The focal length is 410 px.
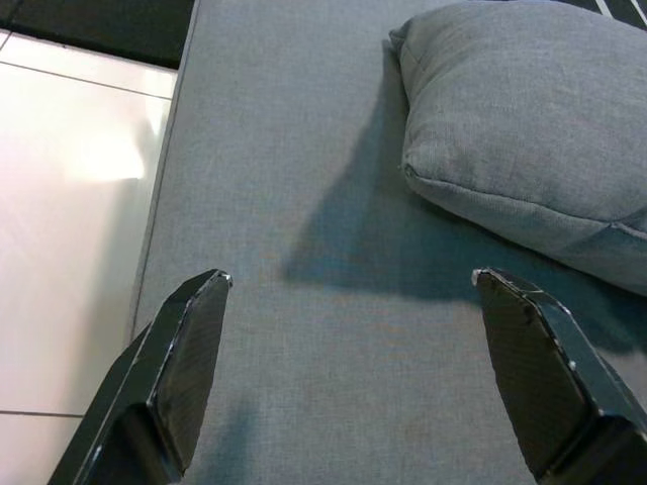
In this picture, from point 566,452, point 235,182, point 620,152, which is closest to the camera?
point 566,452

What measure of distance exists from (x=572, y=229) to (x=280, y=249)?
0.179 metres

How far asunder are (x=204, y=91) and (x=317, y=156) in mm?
116

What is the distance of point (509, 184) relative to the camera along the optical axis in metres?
0.230

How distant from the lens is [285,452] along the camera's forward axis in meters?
0.223

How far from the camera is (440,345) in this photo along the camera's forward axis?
0.879 ft

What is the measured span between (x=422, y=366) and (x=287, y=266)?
108mm

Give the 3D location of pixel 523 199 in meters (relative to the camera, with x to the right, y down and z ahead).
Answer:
(0.111, -0.025, 0.230)

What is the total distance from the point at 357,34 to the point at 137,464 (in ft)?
1.458

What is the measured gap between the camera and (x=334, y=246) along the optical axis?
28.5 cm

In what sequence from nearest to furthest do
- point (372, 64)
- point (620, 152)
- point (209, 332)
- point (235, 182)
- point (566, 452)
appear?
point (566, 452) < point (209, 332) < point (620, 152) < point (235, 182) < point (372, 64)

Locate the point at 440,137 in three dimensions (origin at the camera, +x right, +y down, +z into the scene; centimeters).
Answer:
(6.6, -6.2, 23.9)

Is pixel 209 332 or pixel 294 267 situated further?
pixel 294 267

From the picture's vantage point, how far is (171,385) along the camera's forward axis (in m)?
0.073

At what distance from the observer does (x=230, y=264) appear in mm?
267

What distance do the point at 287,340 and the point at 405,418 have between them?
8.5 cm

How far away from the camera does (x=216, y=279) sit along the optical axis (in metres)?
0.100

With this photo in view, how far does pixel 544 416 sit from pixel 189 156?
28.7 cm

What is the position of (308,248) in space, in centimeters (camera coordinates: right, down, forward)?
(-1.2, 0.3, 28.1)

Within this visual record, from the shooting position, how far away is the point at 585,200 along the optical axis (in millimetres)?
223

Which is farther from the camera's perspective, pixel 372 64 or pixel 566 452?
pixel 372 64

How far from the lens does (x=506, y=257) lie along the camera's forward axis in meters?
0.300
